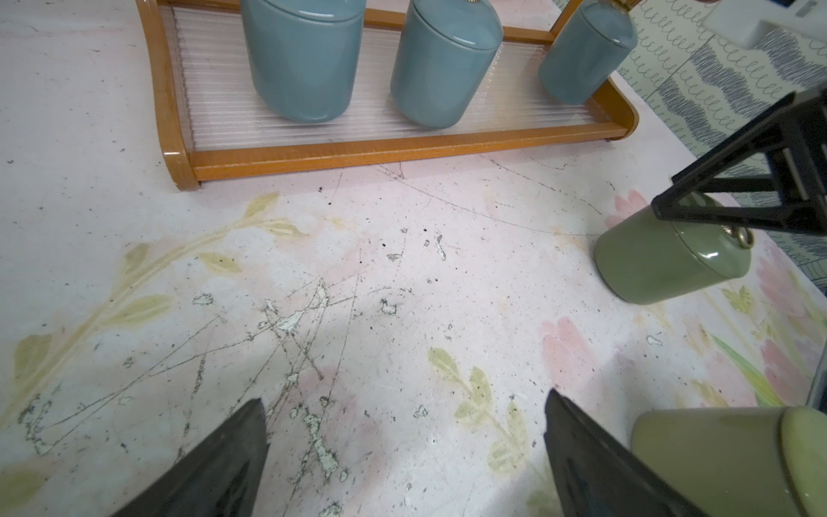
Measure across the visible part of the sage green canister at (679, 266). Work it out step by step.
Real size ≈ 6.1 cm
Opposite edges: (665, 220), (687, 293)
Size in the image = sqrt((687 - 665)^2 + (293 - 220)^2) = 76 px
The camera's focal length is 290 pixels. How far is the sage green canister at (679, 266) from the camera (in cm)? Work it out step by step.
Depth = focal length * real size / size in the image = 290 * 6.1 / 76 = 23.3 cm
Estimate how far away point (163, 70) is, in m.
0.18
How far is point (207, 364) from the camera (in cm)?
15.8
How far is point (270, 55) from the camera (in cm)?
18.1
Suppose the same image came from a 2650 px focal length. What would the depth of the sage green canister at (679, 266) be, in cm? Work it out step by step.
Depth = focal length * real size / size in the image = 2650 * 6.1 / 76 = 212.7 cm
